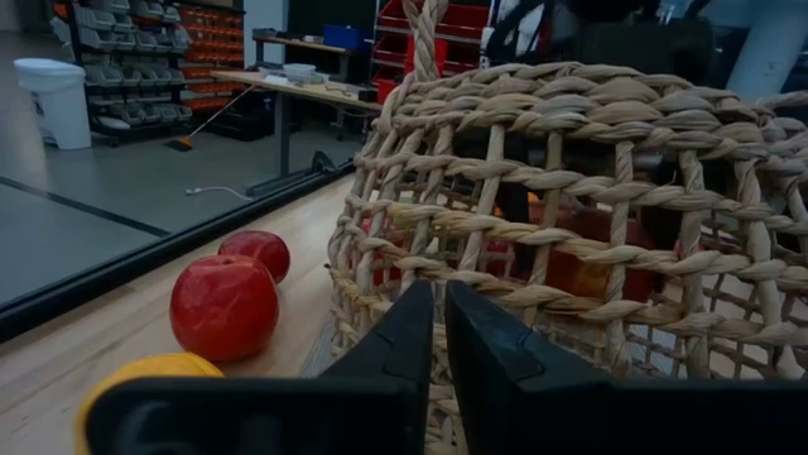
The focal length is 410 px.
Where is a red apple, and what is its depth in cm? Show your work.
Pixel: (222, 296)
Endpoints: (224, 255), (224, 360)
Size in the image = 360 - 255 = 105 px
True size: about 7.6 cm
Distance from the camera = focal length * true size / size in the image = 410 * 7.6 / 105 = 29.7 cm
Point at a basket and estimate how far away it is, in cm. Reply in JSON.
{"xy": [677, 124], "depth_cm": 13.1}
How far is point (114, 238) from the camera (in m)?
1.905
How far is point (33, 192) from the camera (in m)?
2.172
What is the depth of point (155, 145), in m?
3.197
